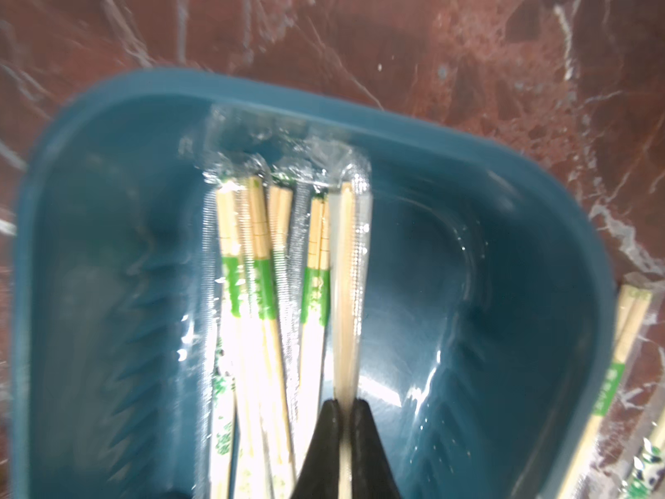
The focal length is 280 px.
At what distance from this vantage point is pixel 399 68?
121 millimetres

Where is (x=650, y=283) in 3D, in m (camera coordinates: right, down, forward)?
(0.148, 0.015, 0.123)

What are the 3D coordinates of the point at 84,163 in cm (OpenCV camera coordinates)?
(-7.6, -2.5, 8.9)

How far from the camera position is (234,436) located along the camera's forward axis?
155 millimetres

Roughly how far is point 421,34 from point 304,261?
10.5 cm

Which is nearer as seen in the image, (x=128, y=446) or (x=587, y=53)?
(x=587, y=53)

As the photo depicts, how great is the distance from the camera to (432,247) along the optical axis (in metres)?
0.13

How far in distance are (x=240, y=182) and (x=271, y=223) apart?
0.070 ft

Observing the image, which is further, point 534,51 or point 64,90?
point 64,90

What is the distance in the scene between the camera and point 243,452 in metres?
0.15

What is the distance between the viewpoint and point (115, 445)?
13.4cm

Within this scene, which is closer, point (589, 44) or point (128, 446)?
point (589, 44)

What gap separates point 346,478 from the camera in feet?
0.26

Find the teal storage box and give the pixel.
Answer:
[383,118]

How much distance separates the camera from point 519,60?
4.53 inches

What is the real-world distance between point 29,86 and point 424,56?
0.19m

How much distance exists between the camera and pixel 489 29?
4.51 inches

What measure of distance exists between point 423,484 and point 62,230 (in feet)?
0.61
